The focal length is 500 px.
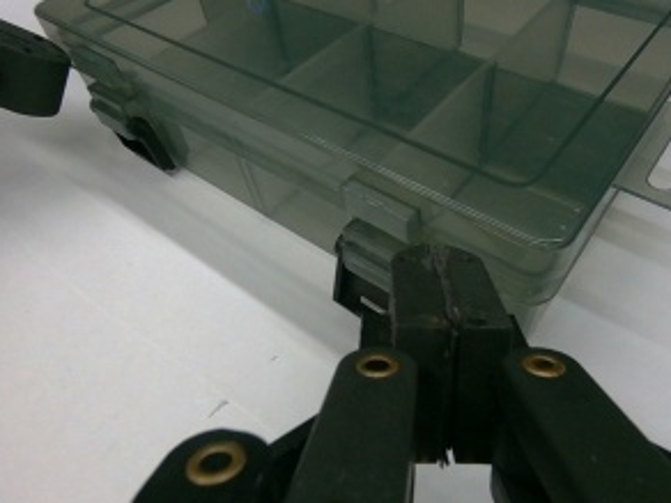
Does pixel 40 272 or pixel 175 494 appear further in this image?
pixel 40 272

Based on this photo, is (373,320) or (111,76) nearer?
(373,320)

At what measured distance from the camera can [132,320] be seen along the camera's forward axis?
0.161 meters

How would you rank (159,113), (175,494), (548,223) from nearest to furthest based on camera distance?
(175,494)
(548,223)
(159,113)

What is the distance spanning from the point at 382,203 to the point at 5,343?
12.7 cm

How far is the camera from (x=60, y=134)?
0.228 meters

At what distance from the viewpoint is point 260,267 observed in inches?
6.57

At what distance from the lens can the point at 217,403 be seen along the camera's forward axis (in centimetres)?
14.0

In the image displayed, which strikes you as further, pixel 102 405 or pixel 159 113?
pixel 159 113

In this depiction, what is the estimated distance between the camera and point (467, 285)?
0.081 m

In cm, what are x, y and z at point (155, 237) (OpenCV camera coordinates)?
(-6.2, -0.5, 18.2)

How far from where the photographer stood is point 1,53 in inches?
6.87

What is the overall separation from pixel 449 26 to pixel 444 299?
0.172m

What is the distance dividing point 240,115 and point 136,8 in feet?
0.345

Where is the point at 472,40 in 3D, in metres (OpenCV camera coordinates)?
(0.062, -0.096, 0.221)

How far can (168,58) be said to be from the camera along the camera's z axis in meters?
0.158

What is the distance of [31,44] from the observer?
0.594 feet

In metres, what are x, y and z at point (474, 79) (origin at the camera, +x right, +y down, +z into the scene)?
(0.041, -0.051, 0.144)

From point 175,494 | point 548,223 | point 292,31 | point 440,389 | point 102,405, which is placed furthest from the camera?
point 292,31

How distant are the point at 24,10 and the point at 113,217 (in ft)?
0.649

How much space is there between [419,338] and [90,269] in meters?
0.140

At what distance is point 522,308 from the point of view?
9.7 cm
